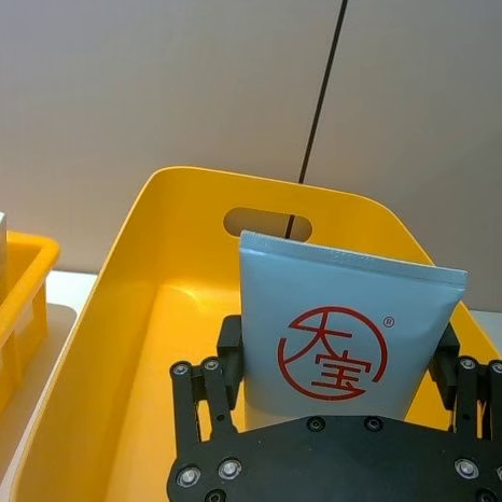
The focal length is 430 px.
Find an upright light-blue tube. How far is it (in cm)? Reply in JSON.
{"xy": [350, 297], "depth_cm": 14.3}
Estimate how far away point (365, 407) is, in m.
0.154
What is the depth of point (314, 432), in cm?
11.6
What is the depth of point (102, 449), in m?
0.226
